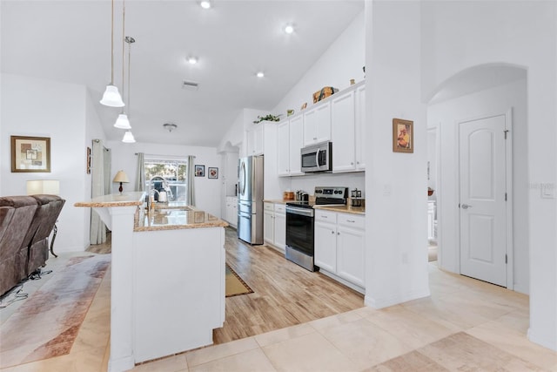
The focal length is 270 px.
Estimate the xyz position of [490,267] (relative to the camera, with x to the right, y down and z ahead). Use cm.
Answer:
(251, 96, 320)

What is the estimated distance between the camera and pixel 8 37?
3.62m

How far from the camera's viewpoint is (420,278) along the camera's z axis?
2.85 m

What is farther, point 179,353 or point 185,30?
point 185,30

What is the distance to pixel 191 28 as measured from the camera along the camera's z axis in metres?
3.72

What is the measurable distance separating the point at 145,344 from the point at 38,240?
2812 millimetres

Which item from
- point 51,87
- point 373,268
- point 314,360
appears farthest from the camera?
point 51,87

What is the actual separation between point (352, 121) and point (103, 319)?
3332 mm

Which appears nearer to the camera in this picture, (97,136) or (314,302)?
(314,302)

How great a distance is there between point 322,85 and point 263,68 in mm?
1085

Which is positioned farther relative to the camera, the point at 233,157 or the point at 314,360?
the point at 233,157

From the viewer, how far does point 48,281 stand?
130 inches

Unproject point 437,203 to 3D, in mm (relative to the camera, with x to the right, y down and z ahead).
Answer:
(2236, 245, 3807)

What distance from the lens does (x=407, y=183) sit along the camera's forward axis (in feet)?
9.20

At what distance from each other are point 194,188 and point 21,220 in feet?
17.5

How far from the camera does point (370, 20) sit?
8.79ft

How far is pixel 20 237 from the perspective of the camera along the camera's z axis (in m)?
2.84

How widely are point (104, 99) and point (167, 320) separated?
2.00 m

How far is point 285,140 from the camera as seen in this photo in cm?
501

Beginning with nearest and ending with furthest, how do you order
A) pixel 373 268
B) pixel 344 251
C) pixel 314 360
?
pixel 314 360, pixel 373 268, pixel 344 251

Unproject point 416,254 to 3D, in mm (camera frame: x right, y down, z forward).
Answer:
(1448, 722, 2840)

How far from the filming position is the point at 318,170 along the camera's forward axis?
396 centimetres

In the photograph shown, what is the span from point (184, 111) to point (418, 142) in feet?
16.4
